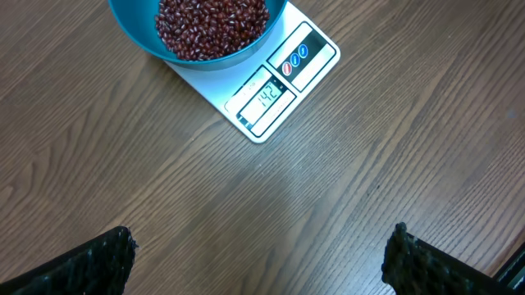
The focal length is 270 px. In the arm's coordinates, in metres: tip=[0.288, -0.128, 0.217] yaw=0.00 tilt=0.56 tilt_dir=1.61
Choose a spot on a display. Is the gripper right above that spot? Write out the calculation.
Display: pixel (271, 93)
Spot straight below the gripper: (267, 196)
Offset right in the picture ~ 0.003 m
Offset up in the picture ~ 0.121 m
Picture right, in the arm's axes = (cos(yaw), sin(yaw)) = (cos(0.00), sin(0.00)) = (1.000, 0.000)
Picture up, in the arm's axes = (-sin(yaw), cos(yaw)) = (0.000, 1.000)
Move = offset right * picture right + offset up * picture up = 0.003 * (1.000, 0.000) + 0.121 * (0.000, 1.000) = (0.003, 0.121) m
Target = tip + move = (0.288, -0.128) + (0.003, 0.121) = (0.291, -0.007) m
Length of the move = sqrt(0.003**2 + 0.121**2) = 0.121 m
Lined up (within 0.02 m)? 0.121 >= 0.02, so no
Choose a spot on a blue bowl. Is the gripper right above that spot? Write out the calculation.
Blue bowl: pixel (135, 12)
Spot straight below the gripper: (267, 196)
Offset right in the picture ~ -0.133 m
Offset up in the picture ~ 0.184 m
Picture right, in the arm's axes = (cos(yaw), sin(yaw)) = (cos(0.00), sin(0.00)) = (1.000, 0.000)
Picture up, in the arm's axes = (-sin(yaw), cos(yaw)) = (0.000, 1.000)
Move = offset right * picture right + offset up * picture up = -0.133 * (1.000, 0.000) + 0.184 * (0.000, 1.000) = (-0.133, 0.184) m
Target = tip + move = (0.288, -0.128) + (-0.133, 0.184) = (0.155, 0.056) m
Length of the move = sqrt((-0.133)**2 + 0.184**2) = 0.227 m
Lined up (within 0.02 m)? 0.227 >= 0.02, so no
